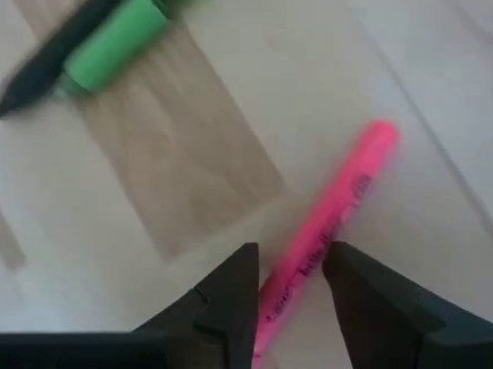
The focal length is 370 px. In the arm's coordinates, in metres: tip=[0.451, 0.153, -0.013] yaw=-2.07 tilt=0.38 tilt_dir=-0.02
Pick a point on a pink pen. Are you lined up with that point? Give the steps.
Pink pen: at (335, 220)
Going straight down, the gripper lands at: (297, 256)
Gap right in the image ≈ 0.011 m
Gap up in the image ≈ 0.012 m
Image right, in the arm's axes = (cos(yaw), sin(yaw)) = (cos(-2.07), sin(-2.07)) = (-0.479, -0.878)
Image up, in the arm's axes = (-sin(yaw), cos(yaw)) = (0.878, -0.479)
Move = gap right × image right + gap up × image up = 0.011 × (-0.479, -0.878) + 0.012 × (0.878, -0.479) = (0.005, -0.015) m
Target = tip + move = (0.451, 0.153) + (0.005, -0.015) = (0.456, 0.138) m
Distance to move = √(0.005² + (-0.015)²) = 0.016 m
Lined up (within 0.02 m)? 0.016 < 0.02, so yes
